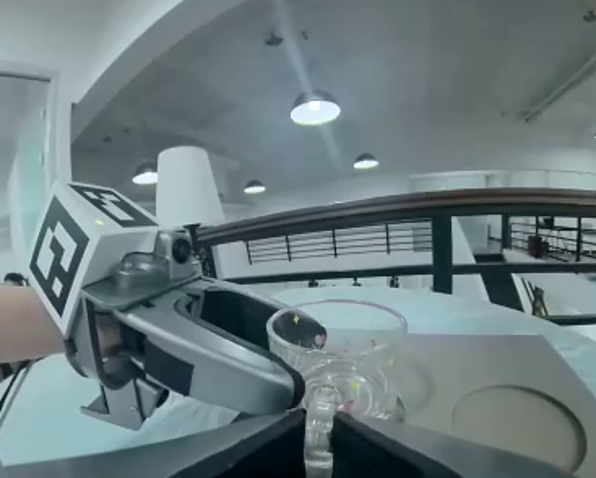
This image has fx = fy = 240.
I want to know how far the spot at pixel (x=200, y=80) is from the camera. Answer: Looks like 306cm.
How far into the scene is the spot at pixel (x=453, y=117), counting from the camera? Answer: Roughly 427cm from the viewpoint.
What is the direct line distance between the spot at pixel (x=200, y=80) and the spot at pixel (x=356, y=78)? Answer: ~219cm
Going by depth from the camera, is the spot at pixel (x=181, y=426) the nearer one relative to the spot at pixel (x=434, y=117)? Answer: yes
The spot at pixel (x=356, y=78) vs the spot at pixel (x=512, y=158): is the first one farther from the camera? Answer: no
